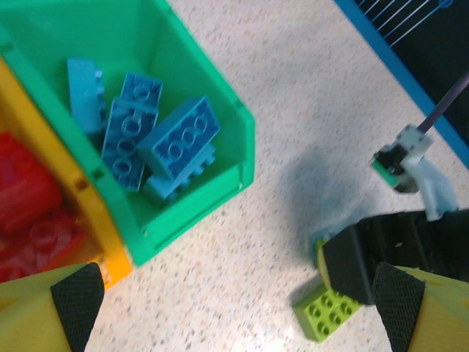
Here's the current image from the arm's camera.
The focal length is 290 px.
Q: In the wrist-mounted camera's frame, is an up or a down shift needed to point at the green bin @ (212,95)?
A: Up.
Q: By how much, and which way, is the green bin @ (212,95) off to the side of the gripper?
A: Left by 21 millimetres.
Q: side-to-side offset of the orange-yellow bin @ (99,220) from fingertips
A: Left by 77 millimetres.
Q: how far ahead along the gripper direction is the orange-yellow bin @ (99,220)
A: 59 millimetres.
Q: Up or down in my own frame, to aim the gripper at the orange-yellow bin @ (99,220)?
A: Down.
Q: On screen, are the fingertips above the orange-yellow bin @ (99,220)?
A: No.
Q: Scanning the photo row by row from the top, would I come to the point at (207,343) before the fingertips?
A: No.
